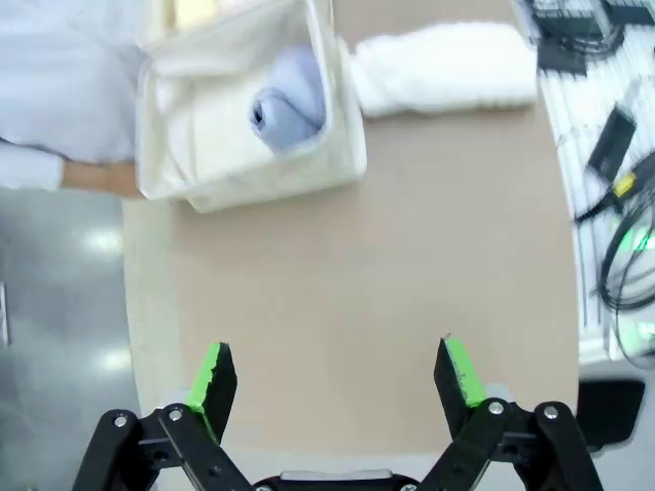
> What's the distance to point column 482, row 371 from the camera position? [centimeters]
Its depth is about 44.0 cm.
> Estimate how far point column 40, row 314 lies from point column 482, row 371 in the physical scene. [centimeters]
It comes to 268.0 cm.
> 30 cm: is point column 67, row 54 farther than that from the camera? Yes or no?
yes
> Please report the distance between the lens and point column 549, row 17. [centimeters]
It's 53.3 cm away.
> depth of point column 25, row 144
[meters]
The depth is 0.461 m.
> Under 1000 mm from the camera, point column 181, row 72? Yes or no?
yes
